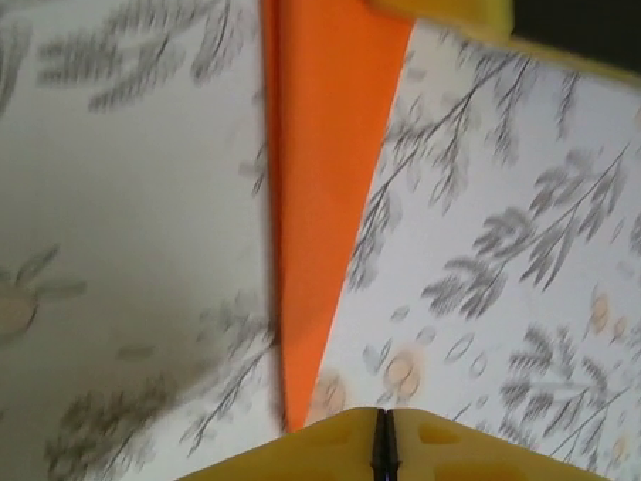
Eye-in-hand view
Seen from the camera, the point at (224, 90) lies at a depth of 11cm.
The camera depth at the point at (272, 346) is 12cm.
As far as I can tell, the point at (536, 359) is 18cm from the camera.
